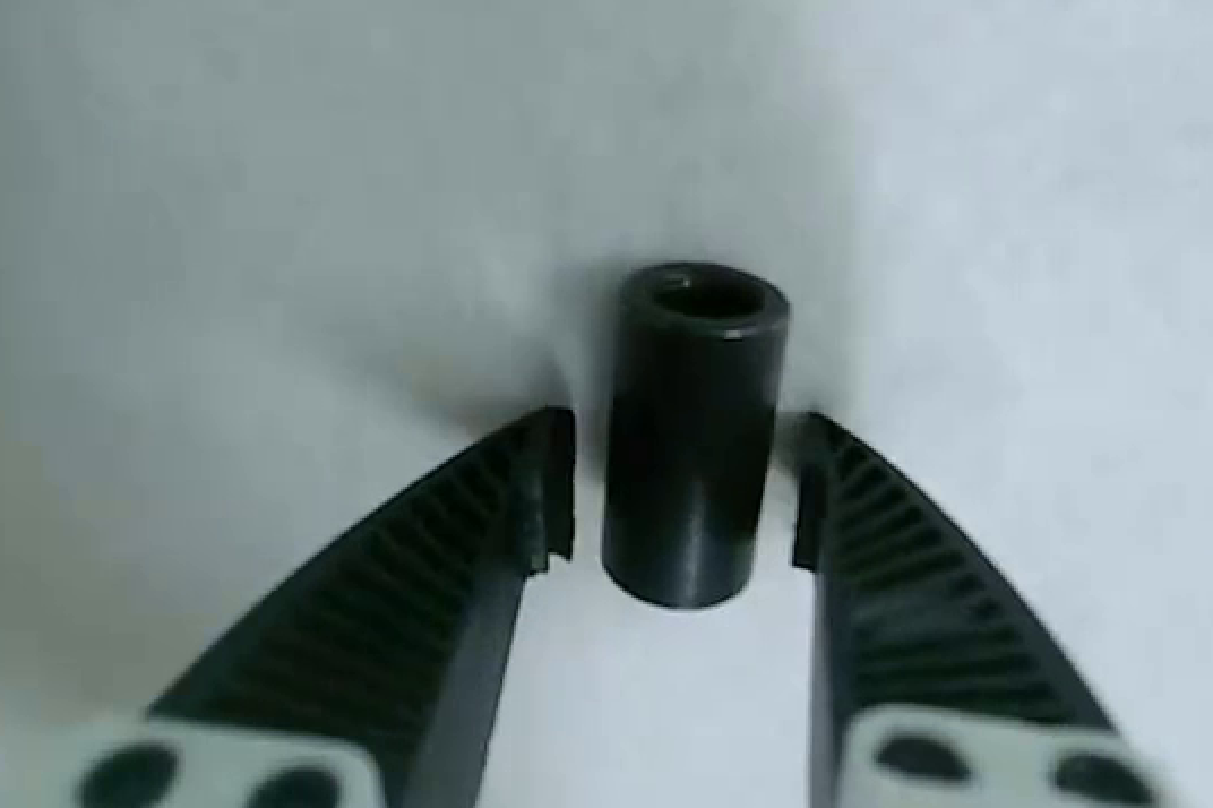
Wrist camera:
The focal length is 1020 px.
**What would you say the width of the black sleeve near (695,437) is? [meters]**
0.020 m.

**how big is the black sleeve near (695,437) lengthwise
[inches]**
1.7 in.

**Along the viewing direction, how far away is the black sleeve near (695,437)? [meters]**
0.122 m.

